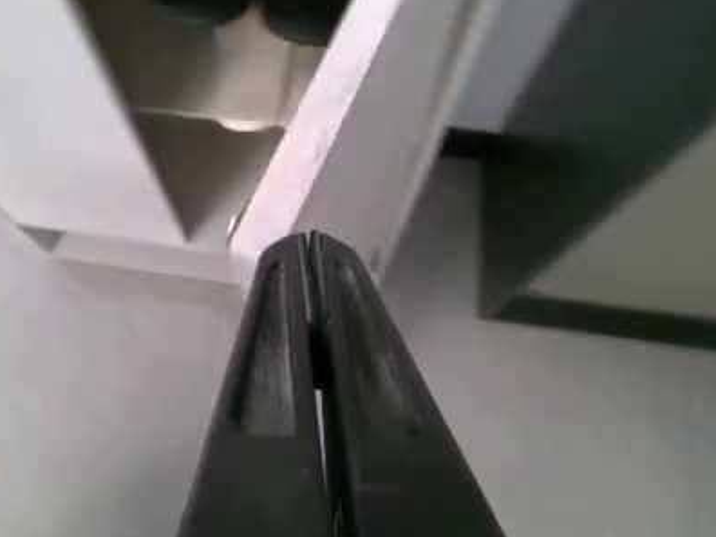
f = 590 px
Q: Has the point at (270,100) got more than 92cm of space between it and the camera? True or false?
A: False.
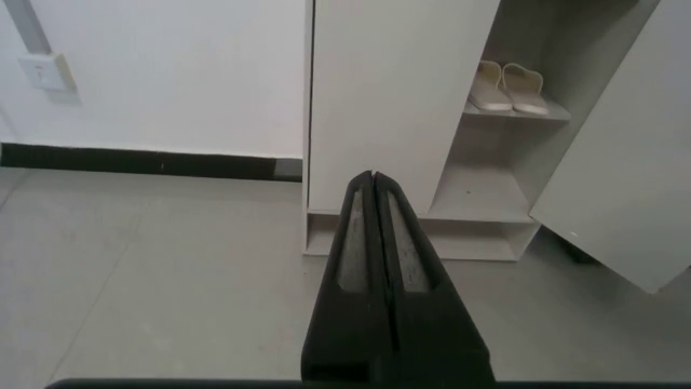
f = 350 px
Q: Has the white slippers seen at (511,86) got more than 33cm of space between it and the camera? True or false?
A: True.
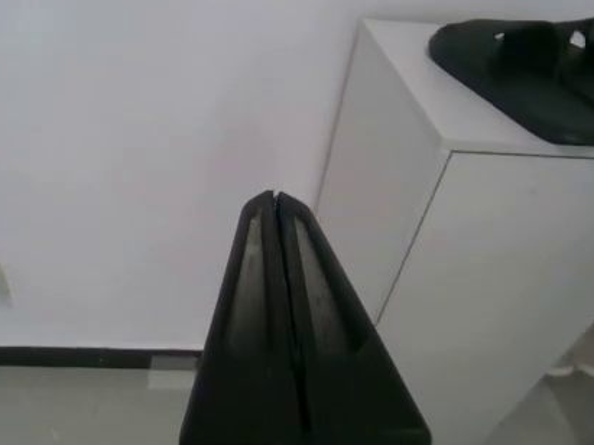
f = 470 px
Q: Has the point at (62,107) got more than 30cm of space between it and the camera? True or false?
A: True.
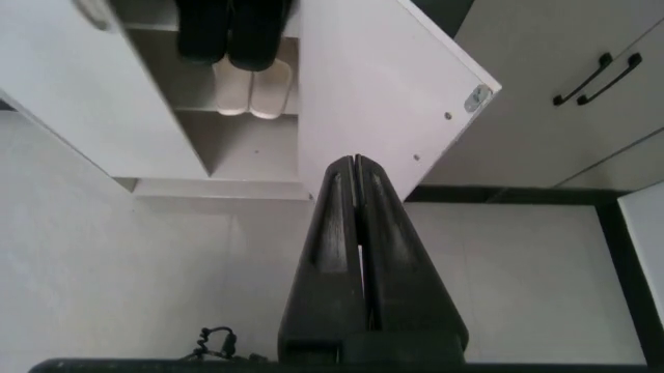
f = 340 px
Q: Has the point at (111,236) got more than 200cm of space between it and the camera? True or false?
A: False.
